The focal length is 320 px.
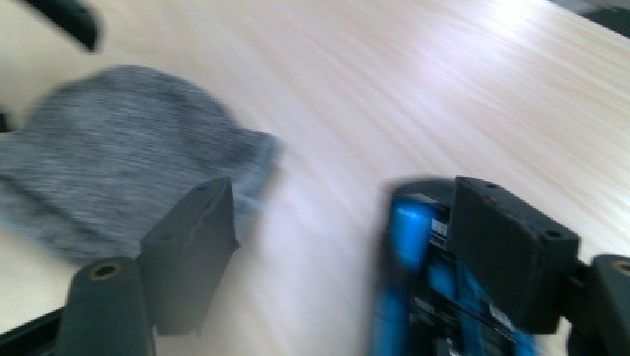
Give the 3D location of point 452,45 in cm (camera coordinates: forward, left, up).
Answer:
(26.7, -11.5, 11.0)

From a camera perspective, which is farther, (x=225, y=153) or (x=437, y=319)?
(x=225, y=153)

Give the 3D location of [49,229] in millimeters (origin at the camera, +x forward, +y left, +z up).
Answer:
(154, 127, -25)

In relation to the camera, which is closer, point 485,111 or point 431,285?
point 431,285

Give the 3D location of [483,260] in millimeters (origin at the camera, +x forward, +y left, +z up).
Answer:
(78, -41, -20)

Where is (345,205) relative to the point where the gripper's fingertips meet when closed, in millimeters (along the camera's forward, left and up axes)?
(68, -8, -9)

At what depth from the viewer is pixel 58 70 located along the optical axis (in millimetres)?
243

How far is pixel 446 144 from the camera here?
0.679 feet

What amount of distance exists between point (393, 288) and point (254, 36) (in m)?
0.229

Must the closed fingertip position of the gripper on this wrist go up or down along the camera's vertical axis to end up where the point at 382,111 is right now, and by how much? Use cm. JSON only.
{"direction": "up", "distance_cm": 5.2}

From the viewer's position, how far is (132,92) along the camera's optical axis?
7.06 inches

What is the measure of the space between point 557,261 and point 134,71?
209mm

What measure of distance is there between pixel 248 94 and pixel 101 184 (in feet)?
0.368

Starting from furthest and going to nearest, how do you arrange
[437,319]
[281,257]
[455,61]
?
1. [455,61]
2. [281,257]
3. [437,319]

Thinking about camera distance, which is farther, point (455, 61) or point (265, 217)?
point (455, 61)

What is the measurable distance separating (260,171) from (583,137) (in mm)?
212

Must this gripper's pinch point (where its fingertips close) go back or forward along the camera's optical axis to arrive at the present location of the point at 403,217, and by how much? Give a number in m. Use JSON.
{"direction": "forward", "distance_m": 0.029}

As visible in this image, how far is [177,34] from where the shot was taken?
27.1cm

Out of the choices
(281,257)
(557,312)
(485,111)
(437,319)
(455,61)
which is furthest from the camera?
(455,61)

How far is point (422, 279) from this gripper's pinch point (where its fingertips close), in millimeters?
53

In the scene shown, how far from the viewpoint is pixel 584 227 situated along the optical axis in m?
0.175

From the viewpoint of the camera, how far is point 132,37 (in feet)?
0.881

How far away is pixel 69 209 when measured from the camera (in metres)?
0.152

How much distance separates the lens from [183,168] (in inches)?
6.52

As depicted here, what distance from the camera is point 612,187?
190 millimetres

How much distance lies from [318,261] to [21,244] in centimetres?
15.3

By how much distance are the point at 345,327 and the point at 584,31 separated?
327 mm
